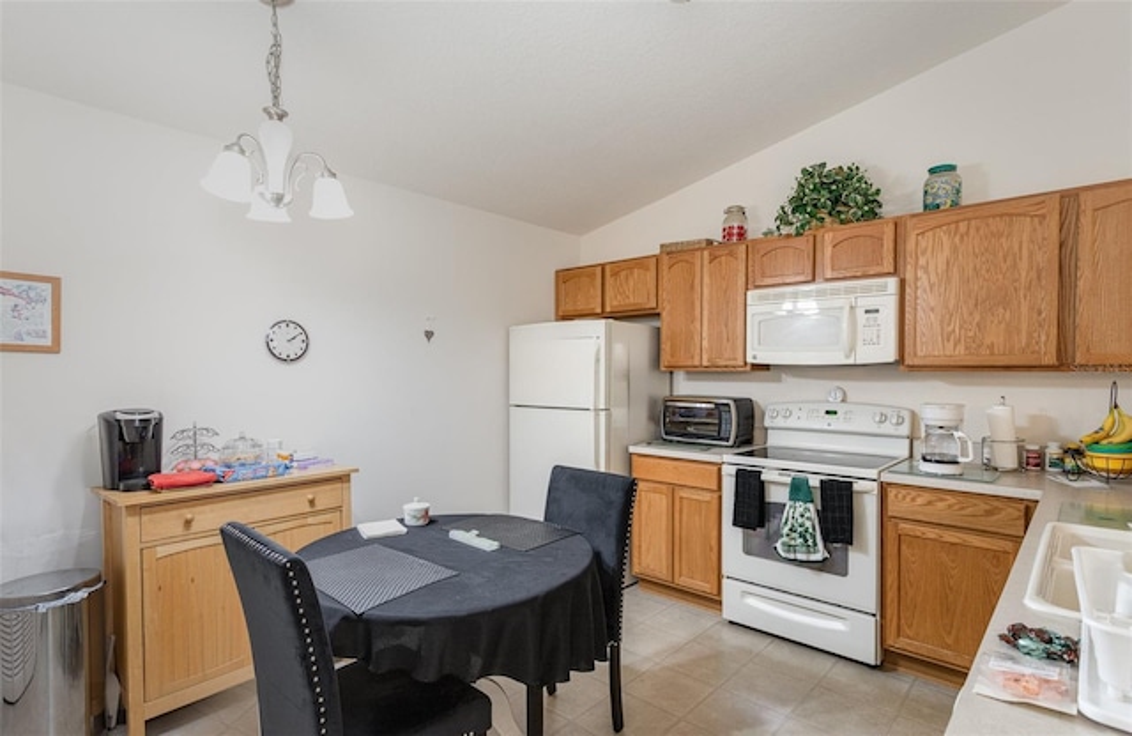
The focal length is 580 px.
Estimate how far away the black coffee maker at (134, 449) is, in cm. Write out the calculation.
Endpoints: (130, 408), (130, 490)
Actual size ≈ 31.4 cm
Size in the image = 490 - 408 = 82 px
Distance from the camera = focal length × actual size / size in the image = 580 × 31.4 / 82 = 222.1 cm
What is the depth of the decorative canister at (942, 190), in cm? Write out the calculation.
Endpoints: (942, 164), (942, 209)
Actual size ≈ 21.4 cm
Size in the image = 209 - 164 = 45 px
Distance from the camera = focal length × actual size / size in the image = 580 × 21.4 / 45 = 275.8 cm
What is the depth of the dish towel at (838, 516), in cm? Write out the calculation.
Endpoints: (836, 479), (836, 544)
Actual size ≈ 29.8 cm
Size in the image = 544 - 479 = 65 px
Distance from the camera = focal length × actual size / size in the image = 580 × 29.8 / 65 = 265.9 cm
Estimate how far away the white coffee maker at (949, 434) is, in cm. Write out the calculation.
Endpoints: (946, 403), (946, 475)
Actual size ≈ 32.9 cm
Size in the image = 475 - 403 = 72 px
Distance from the camera = focal length × actual size / size in the image = 580 × 32.9 / 72 = 265.0 cm
